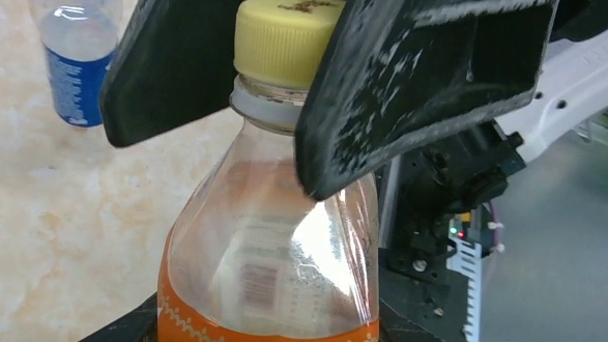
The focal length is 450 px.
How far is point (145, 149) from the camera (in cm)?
47.1
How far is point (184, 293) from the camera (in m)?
0.096
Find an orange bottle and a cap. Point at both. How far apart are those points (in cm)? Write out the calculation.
Orange bottle: at (267, 331), depth ≈ 8.9 cm
Cap: at (286, 23), depth ≈ 8.0 cm
Difference across the image ≈ 5.7 cm
Depth difference = 8.9 - 8.0 = 0.9 cm
Distance = √(difference across the image² + depth difference²) = √(5.7² + 0.9²) = 5.8 cm
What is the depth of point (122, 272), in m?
0.408
